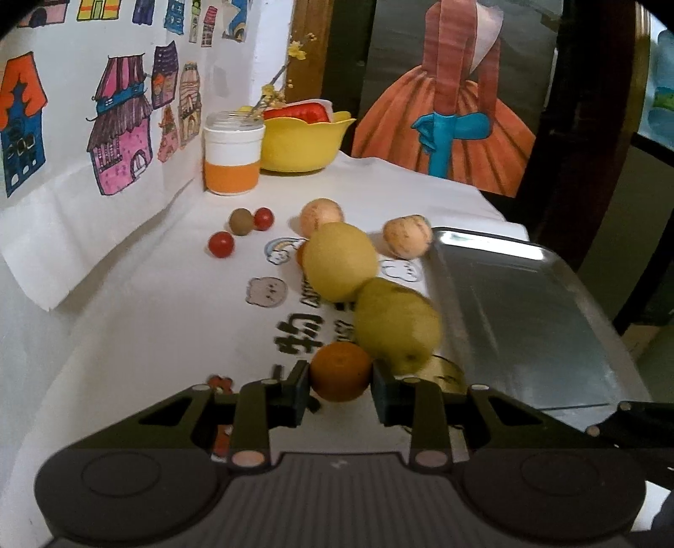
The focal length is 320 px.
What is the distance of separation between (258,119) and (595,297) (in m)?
0.95

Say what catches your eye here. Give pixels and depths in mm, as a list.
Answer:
- orange [341, 371]: 135 mm

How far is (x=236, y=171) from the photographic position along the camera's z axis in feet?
1.22

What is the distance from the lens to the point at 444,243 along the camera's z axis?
14.02 inches

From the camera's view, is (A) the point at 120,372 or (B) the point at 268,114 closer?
(A) the point at 120,372

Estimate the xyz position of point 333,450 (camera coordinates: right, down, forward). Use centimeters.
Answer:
(-0.3, 8.4, 15.1)

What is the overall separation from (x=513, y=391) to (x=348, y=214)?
0.28m

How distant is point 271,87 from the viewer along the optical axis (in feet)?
1.17

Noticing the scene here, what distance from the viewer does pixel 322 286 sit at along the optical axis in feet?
0.74

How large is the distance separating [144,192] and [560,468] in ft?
1.03

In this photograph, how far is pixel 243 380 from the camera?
177mm

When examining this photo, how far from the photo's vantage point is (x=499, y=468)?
0.05 m

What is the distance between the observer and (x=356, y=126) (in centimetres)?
79.1

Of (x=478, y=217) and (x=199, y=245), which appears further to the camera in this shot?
(x=478, y=217)

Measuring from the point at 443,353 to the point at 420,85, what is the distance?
0.81m

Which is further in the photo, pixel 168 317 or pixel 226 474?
pixel 168 317

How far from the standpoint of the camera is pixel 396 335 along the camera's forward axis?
0.559ft

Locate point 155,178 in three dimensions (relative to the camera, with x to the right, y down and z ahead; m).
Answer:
(-0.173, -0.106, 0.242)
